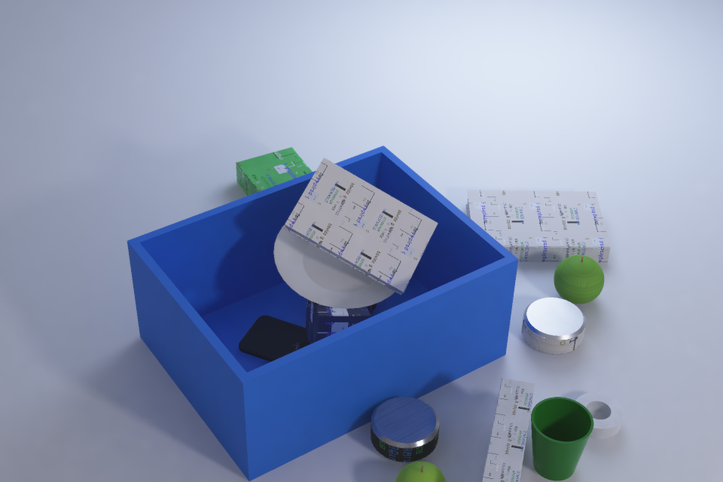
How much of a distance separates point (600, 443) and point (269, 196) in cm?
54.1

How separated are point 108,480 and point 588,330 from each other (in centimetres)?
68.0

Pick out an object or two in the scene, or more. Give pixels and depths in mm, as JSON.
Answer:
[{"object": "book", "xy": [361, 226], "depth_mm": 1542}]

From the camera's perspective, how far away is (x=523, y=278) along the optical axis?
1.738 m

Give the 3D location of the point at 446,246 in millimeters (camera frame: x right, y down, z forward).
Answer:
(117, 8, 1622)

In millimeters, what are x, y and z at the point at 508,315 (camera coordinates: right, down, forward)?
(194, 98, 1564)

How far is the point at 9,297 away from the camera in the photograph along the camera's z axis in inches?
66.32

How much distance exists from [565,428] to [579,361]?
167 millimetres

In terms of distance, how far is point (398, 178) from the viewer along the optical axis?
1.671m

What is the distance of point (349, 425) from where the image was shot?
1493 millimetres

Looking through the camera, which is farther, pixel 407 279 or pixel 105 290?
pixel 105 290

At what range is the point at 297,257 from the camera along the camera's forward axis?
61.59 inches

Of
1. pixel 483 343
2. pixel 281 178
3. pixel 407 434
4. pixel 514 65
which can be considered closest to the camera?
pixel 407 434

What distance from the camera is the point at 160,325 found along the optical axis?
1524 millimetres

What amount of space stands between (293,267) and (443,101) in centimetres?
67.0

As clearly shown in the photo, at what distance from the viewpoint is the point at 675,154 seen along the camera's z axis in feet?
6.539

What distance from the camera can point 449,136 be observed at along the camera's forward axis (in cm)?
202.1

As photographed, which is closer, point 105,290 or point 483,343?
point 483,343
